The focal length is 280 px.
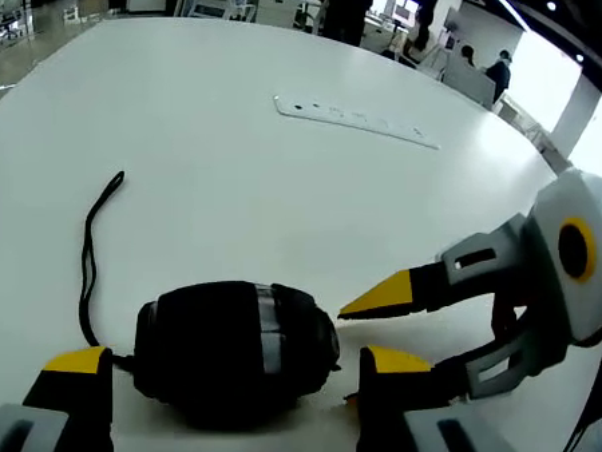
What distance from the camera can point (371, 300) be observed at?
0.514ft

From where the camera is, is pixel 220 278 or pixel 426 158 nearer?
pixel 220 278

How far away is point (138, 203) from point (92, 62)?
0.37 metres

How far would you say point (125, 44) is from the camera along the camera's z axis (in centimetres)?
39.9

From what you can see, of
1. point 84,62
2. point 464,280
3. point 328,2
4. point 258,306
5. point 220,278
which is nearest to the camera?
point 258,306

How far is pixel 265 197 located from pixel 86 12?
799mm

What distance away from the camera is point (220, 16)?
6.290 ft

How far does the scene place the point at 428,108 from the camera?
0.59 meters

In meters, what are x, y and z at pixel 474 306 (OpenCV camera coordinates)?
(0.183, 0.081, 0.243)

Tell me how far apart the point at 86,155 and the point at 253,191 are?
0.545 ft

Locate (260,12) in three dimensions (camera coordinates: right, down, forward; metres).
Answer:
(-0.289, -2.076, 2.165)

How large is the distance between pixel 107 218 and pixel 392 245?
0.24 meters

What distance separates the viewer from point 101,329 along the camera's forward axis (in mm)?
130

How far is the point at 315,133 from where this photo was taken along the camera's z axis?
0.33 meters

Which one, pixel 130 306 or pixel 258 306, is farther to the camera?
pixel 130 306

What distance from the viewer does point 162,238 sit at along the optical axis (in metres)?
0.18

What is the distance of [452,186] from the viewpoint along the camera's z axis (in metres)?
0.38
